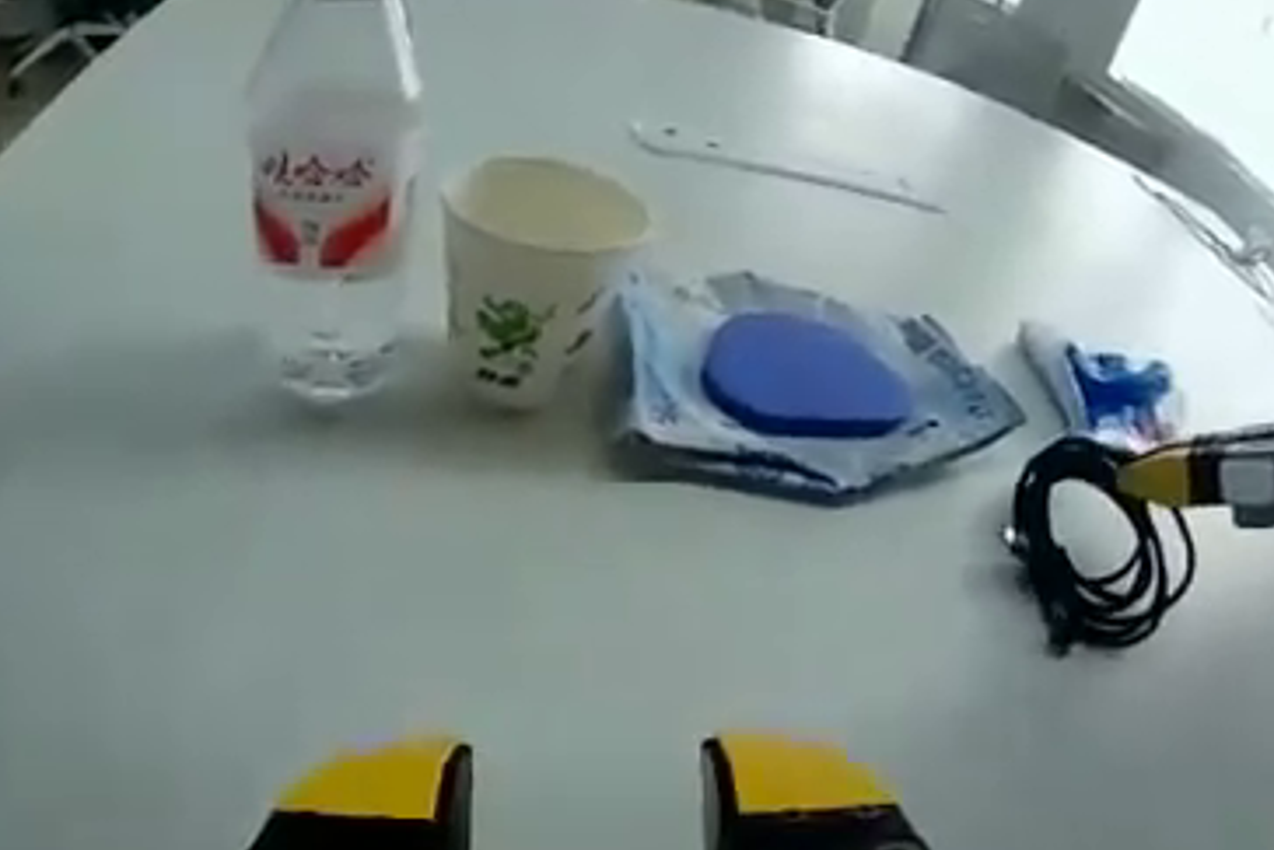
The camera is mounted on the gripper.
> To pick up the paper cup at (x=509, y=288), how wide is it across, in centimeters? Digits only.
6.2
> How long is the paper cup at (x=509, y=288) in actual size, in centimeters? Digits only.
9.3
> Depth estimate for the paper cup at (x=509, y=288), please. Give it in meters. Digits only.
0.246
